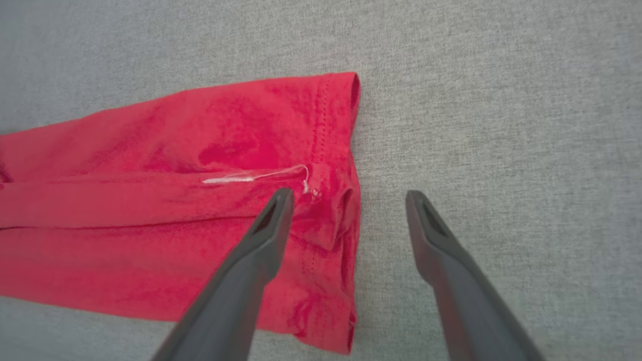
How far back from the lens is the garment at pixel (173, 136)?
Somewhere near 0.161 m.
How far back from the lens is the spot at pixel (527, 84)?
Somewhere near 0.119 m.
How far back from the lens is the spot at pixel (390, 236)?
Somewhere near 0.133 m.
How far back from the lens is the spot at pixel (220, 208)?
Somewhere near 0.150 m.
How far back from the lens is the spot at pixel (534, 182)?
Somewhere near 0.115 m.
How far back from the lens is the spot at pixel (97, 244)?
Somewhere near 0.183 m.
